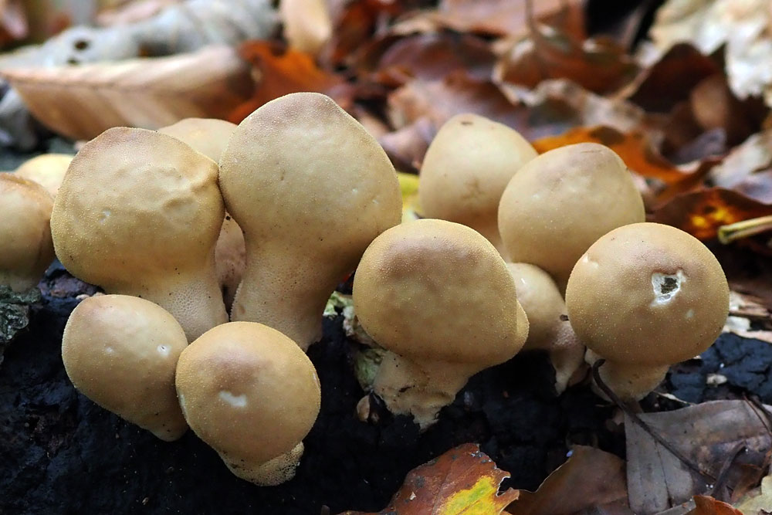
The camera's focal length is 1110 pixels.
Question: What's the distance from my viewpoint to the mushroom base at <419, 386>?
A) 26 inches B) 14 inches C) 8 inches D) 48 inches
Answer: C

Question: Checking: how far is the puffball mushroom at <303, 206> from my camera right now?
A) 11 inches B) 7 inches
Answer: B

